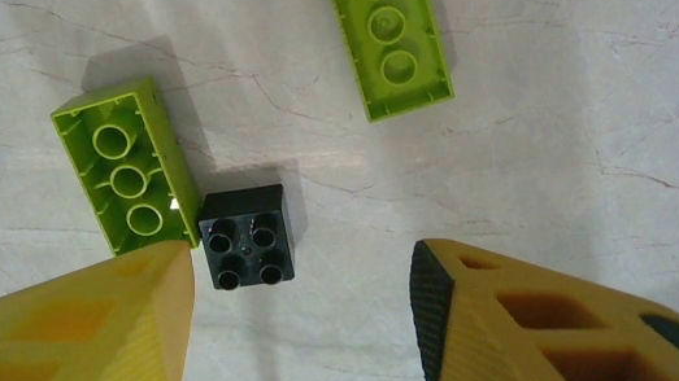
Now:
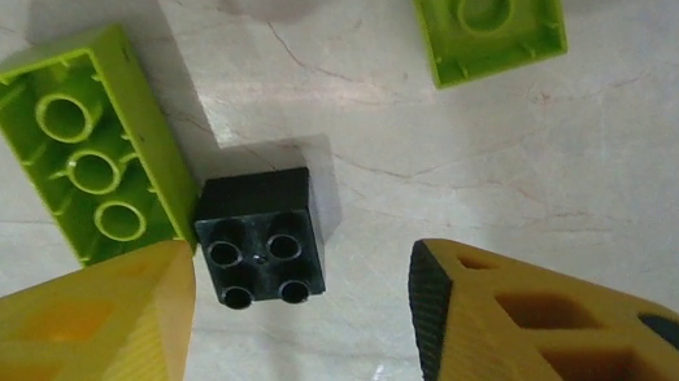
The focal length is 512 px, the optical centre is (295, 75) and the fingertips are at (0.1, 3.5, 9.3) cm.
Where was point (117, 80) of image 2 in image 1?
[150, 115]
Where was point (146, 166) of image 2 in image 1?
[167, 176]
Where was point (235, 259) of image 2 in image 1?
[228, 249]
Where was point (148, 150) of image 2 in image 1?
[169, 166]
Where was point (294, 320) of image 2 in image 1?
[272, 314]
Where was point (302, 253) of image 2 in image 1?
[276, 243]
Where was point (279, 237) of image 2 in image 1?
[260, 230]
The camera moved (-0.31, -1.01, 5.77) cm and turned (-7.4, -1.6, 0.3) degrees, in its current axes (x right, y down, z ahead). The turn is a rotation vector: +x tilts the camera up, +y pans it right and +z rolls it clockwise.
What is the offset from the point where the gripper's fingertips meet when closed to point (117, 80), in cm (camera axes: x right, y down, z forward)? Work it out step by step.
Match in image 1: (150, 115)
Lens distortion: small
Corrected for the turn = (150, 115) rotated by (7.4, 1.6, -0.3) degrees = (166, 49)
Disparity in x = 166 − 117 = 49 px
Pixels from centre = 166 − 295 = -129 px
Depth = (focal length × move right − pixels from centre × move ahead) / disparity = (512 × (-0.31) − (-129) × 5.77) / 49 = (-158.72 − (-744.33)) / 49 = 585.61 / 49 = 12.0 cm
Right of the camera = (x − centre x) × depth / focal length = (117 − 295) × 12.0 / 512 = -4.2 cm
Down from the camera = (y − centre y) × depth / focal length = (80 − 75) × 12.0 / 512 = 0.1 cm
Offset = (right, down, depth) − fingertips = (-4.2, 0.1, 12.0) − (0.1, 3.5, 9.3) = (-4.3, -3.4, 2.7) cm
Is that point where the fingertips would close? no
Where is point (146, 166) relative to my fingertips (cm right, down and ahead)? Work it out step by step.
Match in image 1: (167, 176)
Lens distortion: small
Corrected for the turn = (167, 176) rotated by (7.4, 1.6, -0.3) degrees = (184, 109)
Disparity in y = 109 − 166 = -57 px
Pixels from centre = 109 − 75 = 34 px
Depth = (focal length × move down − pixels from centre × move ahead) / disparity = (512 × (-1.01) − 34 × 5.77) / (-57) = (-517.12 − 196.18) / (-57) = -713.3 / (-57) = 12.5 cm
Right of the camera = (x − centre x) × depth / focal length = (146 − 295) × 12.5 / 512 = -3.6 cm
Down from the camera = (y − centre y) × depth / focal length = (166 − 75) × 12.5 / 512 = 2.2 cm
Offset = (right, down, depth) − fingertips = (-3.6, 2.2, 12.5) − (0.1, 3.5, 9.3) = (-3.7, -1.3, 3.2) cm
Is that point where the fingertips would close? no
